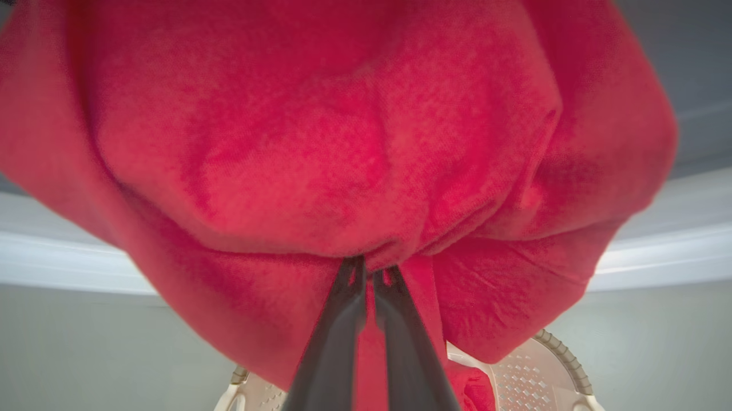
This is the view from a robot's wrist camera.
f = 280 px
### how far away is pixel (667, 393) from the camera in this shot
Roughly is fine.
Approximately 31 cm.

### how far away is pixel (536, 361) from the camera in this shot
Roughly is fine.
Approximately 21 cm.

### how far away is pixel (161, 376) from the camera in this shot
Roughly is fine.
Approximately 29 cm.

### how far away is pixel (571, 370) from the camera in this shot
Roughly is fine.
Approximately 19 cm.

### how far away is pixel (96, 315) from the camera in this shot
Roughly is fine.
Approximately 31 cm.

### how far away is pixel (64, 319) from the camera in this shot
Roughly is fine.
Approximately 30 cm.

